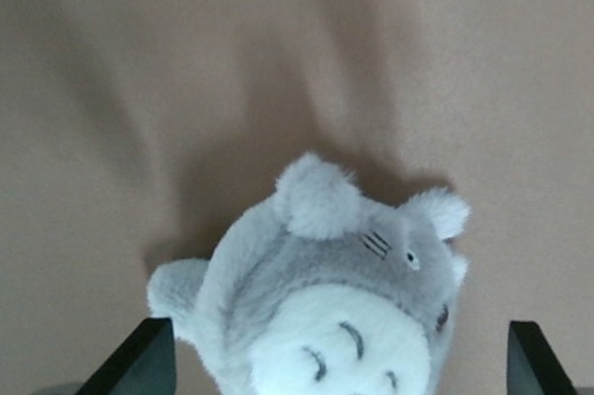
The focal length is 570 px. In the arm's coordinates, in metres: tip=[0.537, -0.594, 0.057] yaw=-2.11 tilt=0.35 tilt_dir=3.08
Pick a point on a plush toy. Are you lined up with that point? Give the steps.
Plush toy: at (318, 311)
Where the gripper would land: (341, 352)
Gap right in the image ≈ -0.006 m
Gap up in the image ≈ 0.017 m
Image right, in the arm's axes = (cos(yaw), sin(yaw)) = (cos(-2.11), sin(-2.11)) = (-0.513, -0.858)
Image up, in the arm's axes = (-sin(yaw), cos(yaw)) = (0.858, -0.513)
Move = gap right × image right + gap up × image up = -0.006 × (-0.513, -0.858) + 0.017 × (0.858, -0.513) = (0.018, -0.004) m
Goal = tip + move = (0.537, -0.594) + (0.018, -0.004) = (0.555, -0.598) m
Distance to move = √(0.018² + (-0.004)²) = 0.018 m
Lined up (within 0.02 m)? 0.018 < 0.02, so yes
